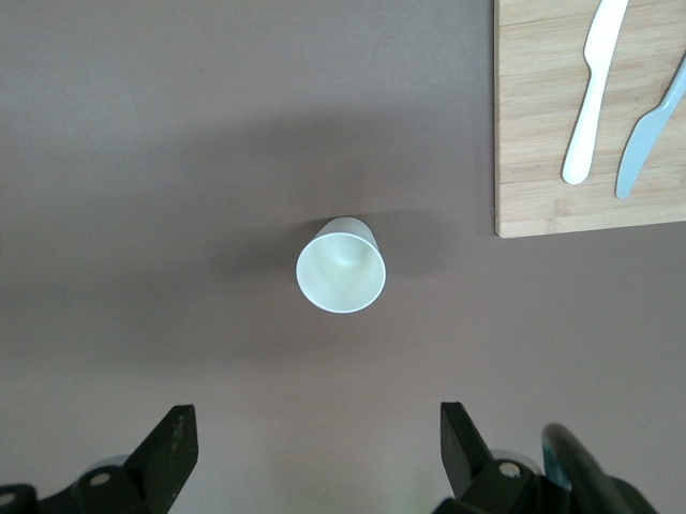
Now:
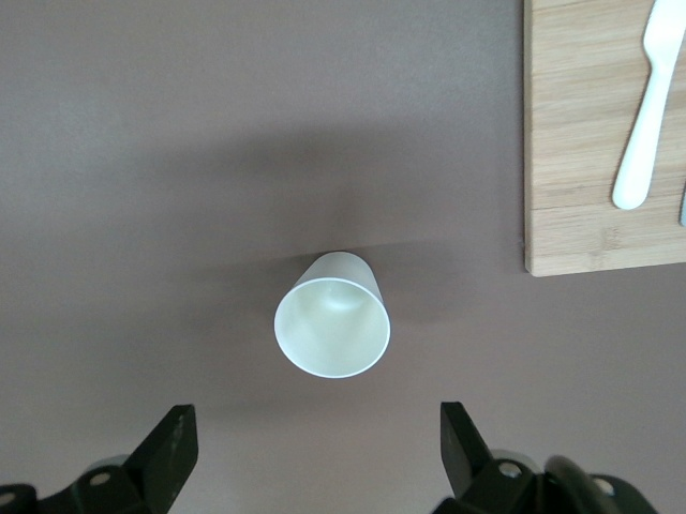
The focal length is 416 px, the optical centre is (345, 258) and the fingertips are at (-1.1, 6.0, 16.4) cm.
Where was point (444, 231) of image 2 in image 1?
[430, 201]
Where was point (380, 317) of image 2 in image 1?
[378, 266]
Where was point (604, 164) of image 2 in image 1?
[556, 147]
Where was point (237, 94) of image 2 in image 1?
[264, 87]
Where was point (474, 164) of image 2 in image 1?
[455, 146]
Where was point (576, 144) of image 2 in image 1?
[534, 131]
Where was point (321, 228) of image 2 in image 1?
[331, 197]
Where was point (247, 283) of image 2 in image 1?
[270, 243]
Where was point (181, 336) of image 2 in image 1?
[213, 287]
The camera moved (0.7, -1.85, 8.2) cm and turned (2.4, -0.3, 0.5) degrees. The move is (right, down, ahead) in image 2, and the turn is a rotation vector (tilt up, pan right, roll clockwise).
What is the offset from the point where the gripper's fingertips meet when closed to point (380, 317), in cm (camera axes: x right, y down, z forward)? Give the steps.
In image 1: (378, 266)
Lens distortion: small
Without the rotation = (378, 266) rotated by (-2.4, 0.3, -0.5) degrees = (380, 283)
Parallax in y = 283 − 317 = -34 px
Pixels from centre = 283 − 258 = 25 px
Depth = (focal length × move down − pixels from centre × move ahead) / parallax = (416 × (-1.85) − 25 × 8.2) / (-34) = (-769.6 − 205) / (-34) = -974.6 / (-34) = 28.7 cm
Right of the camera = (x − centre x) × depth / focal length = (380 − 345) × 28.7 / 416 = 2.4 cm
Down from the camera = (y − centre y) × depth / focal length = (317 − 258) × 28.7 / 416 = 4.1 cm
From the fingertips = (right, down, depth) − fingertips = (2.4, 4.1, 28.7) − (-1.1, 6.0, 16.4) = (3.5, -1.9, 12.3) cm
Between the fingers? no
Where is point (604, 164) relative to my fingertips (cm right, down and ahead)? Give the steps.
In image 1: (556, 147)
Lens distortion: small
Without the rotation = (556, 147) rotated by (-2.4, 0.3, -0.5) degrees = (556, 163)
Parallax in x = 556 − 604 = -48 px
Pixels from centre = 556 − 345 = 211 px
Depth = (focal length × move right − pixels from centre × move ahead) / parallax = (416 × 0.7 − 211 × 8.2) / (-48) = (291.2 − 1730.2) / (-48) = -1439 / (-48) = 30.0 cm
Right of the camera ≈ 18.9 cm
Down from the camera ≈ -6.9 cm
From the fingertips = (right, down, depth) − fingertips = (18.9, -6.9, 30.0) − (-1.1, 6.0, 16.4) = (20.0, -12.9, 13.6) cm
Between the fingers? no
